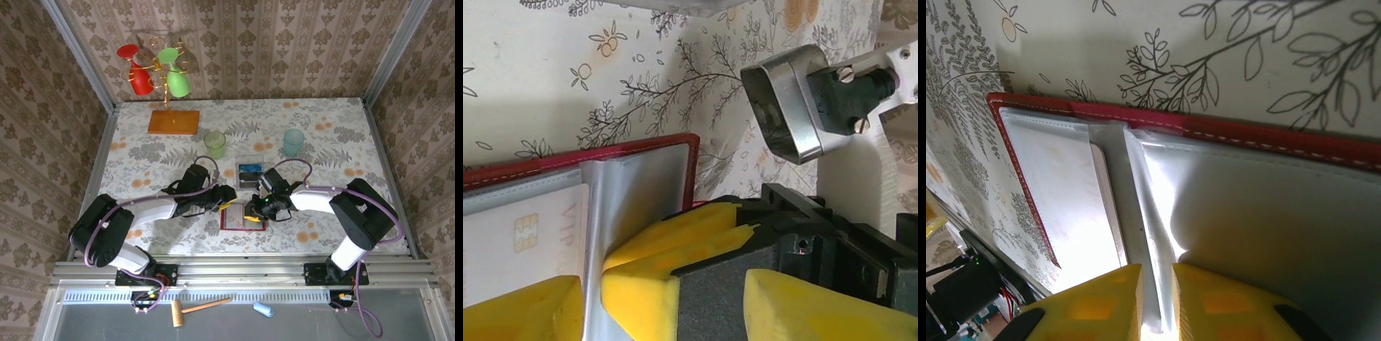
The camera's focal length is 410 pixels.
Is the arm lined up on the white card at <512, 241>, give or take 2 centimetres? (Y/N)
Answer: N
how far do the fingers have to go forward to get to the white card at <512, 241>
Answer in a sentence.
Answer: In the pointing direction, the distance still to close between the jaws and the white card at <512, 241> is 2.8 centimetres.
